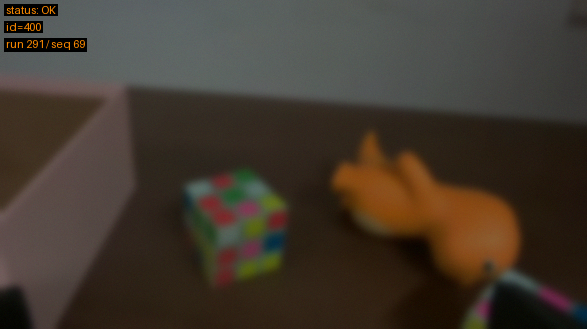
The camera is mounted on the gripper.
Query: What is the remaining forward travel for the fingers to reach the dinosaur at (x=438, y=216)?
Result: 20.3cm
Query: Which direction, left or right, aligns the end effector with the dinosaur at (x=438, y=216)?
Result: Right
